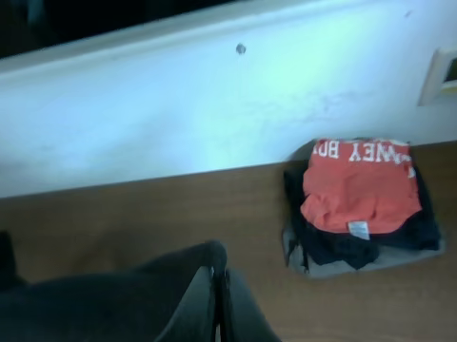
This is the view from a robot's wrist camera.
object width the cloth at (360, 183):
0.207 m
